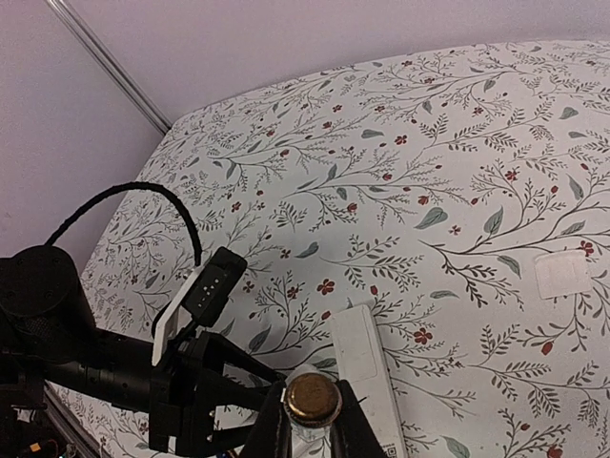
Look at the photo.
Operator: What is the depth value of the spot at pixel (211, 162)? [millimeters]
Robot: Approx. 551 millimeters.
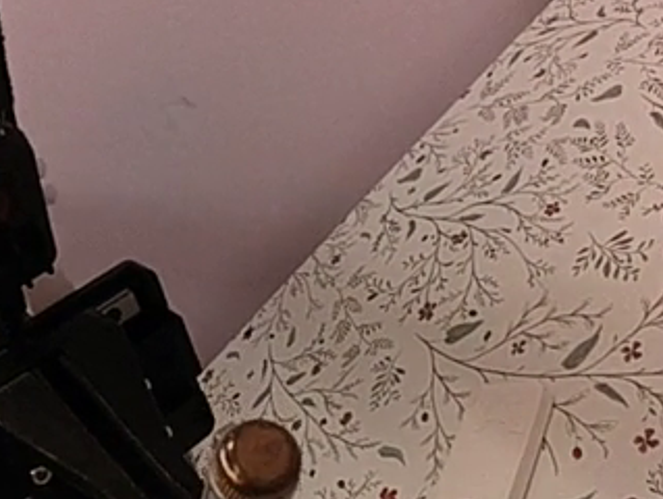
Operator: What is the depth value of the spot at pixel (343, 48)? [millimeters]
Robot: Approx. 770 millimeters.
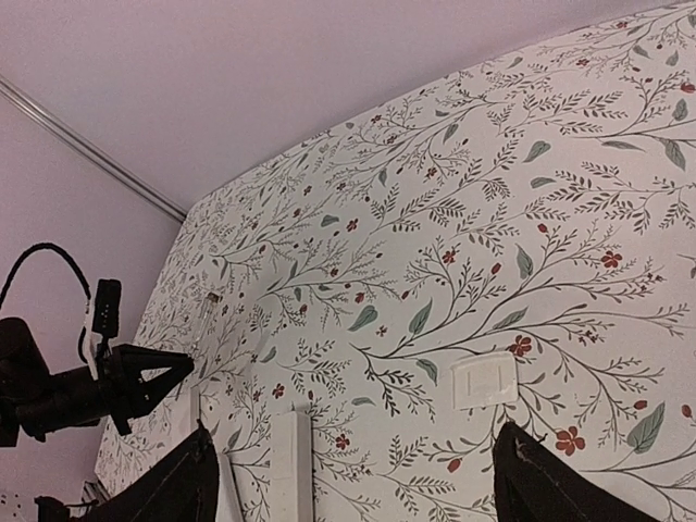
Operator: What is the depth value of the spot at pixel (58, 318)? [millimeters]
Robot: Approx. 643 millimeters.
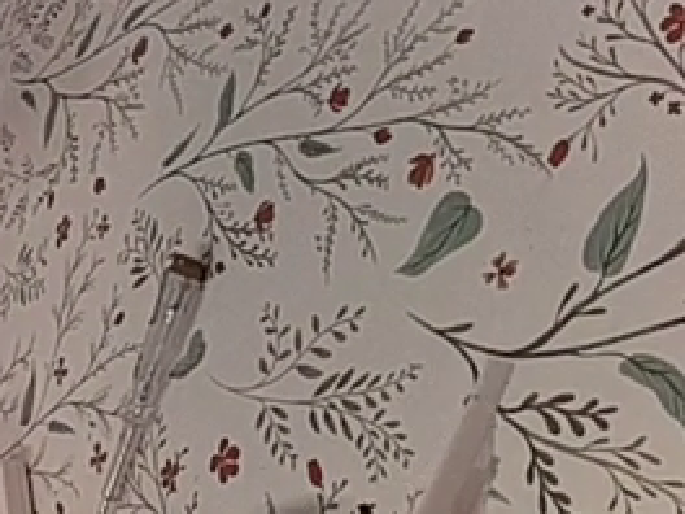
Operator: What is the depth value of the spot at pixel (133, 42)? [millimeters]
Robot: Approx. 459 millimeters.
